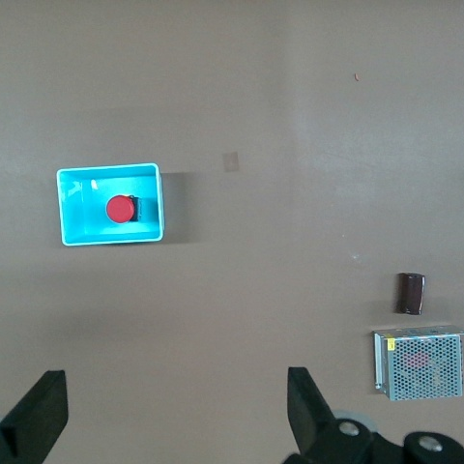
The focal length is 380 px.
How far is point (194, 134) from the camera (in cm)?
58.2
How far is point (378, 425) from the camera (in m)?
0.609
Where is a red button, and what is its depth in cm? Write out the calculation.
Location: (121, 210)
Opposite edges: (106, 209), (134, 209)
Size in the image = 134 - 106 = 28 px
Actual size ≈ 3.9 cm
Depth = focal length × actual size / size in the image = 380 × 3.9 / 28 = 52.9 cm
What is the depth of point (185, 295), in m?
0.602
